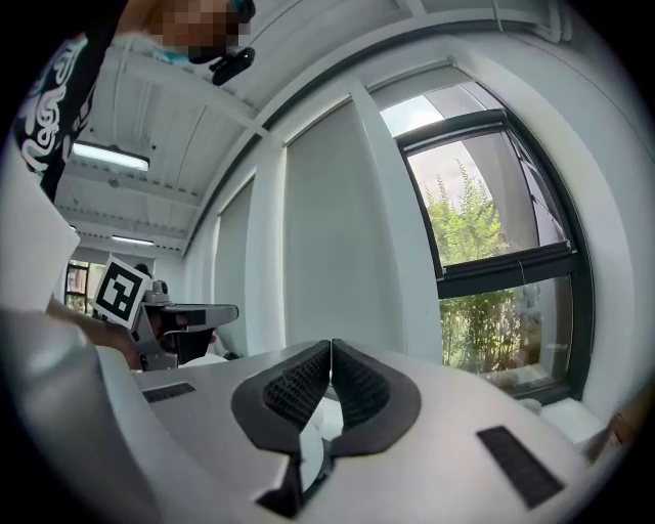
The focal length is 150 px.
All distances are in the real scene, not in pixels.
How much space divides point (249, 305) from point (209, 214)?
2.40m

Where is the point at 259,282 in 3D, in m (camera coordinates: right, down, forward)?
(-0.458, 0.135, 0.965)

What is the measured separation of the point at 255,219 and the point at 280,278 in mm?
508

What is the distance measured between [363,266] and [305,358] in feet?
2.21

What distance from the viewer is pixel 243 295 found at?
1.42m

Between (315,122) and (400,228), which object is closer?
(400,228)

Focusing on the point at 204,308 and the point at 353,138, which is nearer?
the point at 204,308

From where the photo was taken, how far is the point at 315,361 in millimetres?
85

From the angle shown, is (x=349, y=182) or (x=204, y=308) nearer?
(x=204, y=308)

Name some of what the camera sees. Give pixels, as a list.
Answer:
- window (491, 236)
- ceiling strip lamp (111, 157)

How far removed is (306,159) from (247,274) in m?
1.02

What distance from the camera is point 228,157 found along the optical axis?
1454mm

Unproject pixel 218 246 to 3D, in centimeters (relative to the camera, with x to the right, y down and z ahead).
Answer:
(-173.5, -25.9, 212.6)

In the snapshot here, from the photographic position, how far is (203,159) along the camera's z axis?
4.955ft

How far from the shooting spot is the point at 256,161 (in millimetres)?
1402

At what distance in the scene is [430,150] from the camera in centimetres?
69.6

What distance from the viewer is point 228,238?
73.21 inches

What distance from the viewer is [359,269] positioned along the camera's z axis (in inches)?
29.07
